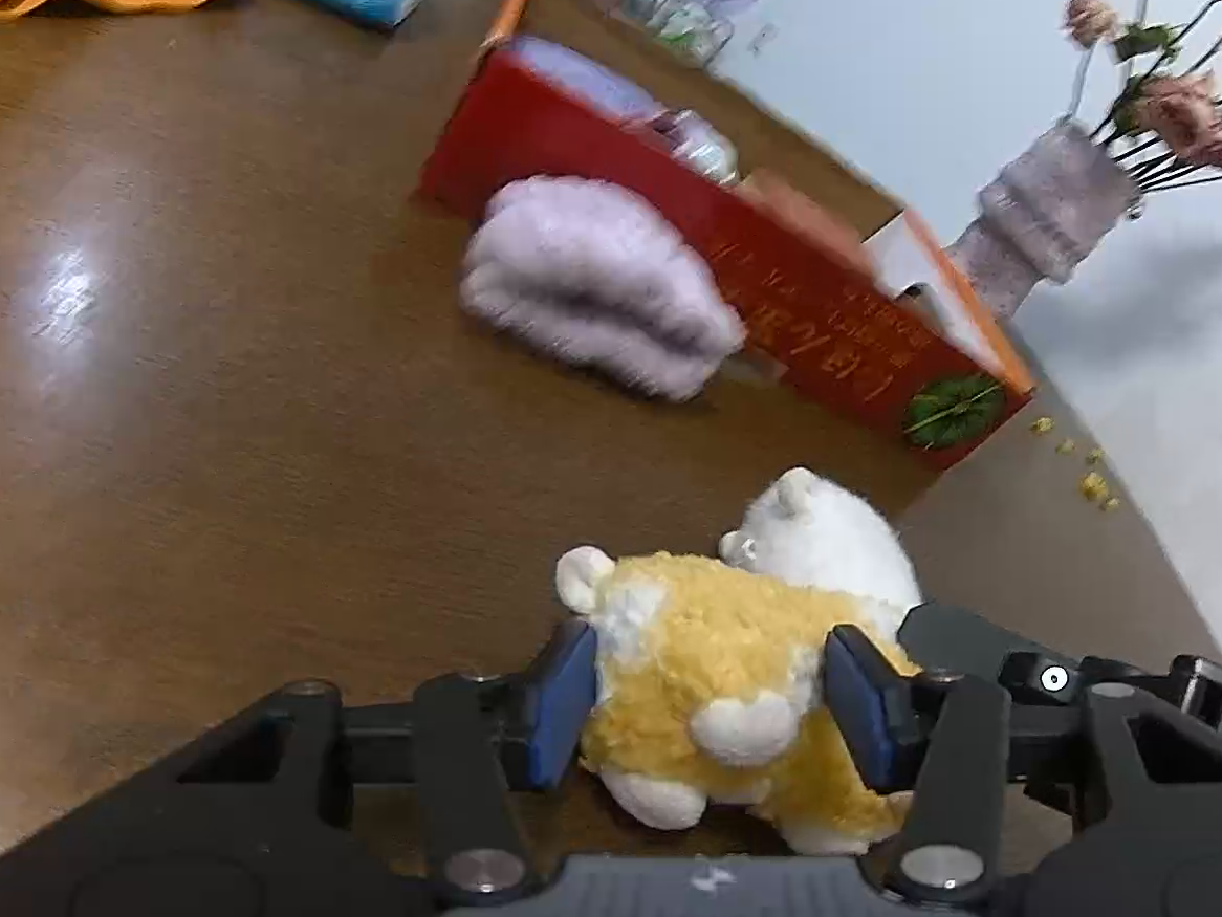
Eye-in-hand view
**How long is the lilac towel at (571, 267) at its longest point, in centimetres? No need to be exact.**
10 centimetres

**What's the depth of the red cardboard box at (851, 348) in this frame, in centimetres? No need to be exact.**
36 centimetres

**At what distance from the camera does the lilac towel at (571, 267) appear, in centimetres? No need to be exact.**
25 centimetres

